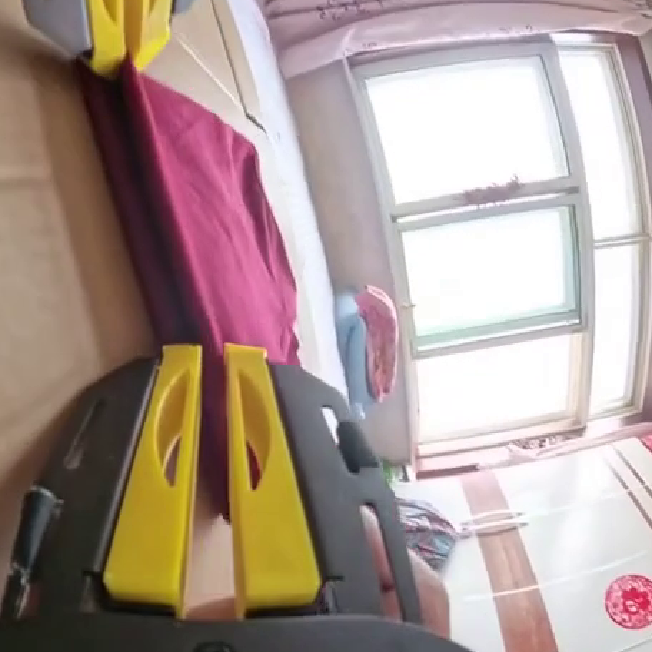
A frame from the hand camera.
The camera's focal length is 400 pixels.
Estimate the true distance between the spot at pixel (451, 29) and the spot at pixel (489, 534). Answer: 3.75 m.
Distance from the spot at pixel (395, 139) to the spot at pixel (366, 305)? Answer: 1.57 m.
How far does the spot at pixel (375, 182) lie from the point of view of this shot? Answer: 3.25 m.
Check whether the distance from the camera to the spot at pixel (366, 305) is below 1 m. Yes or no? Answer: No.
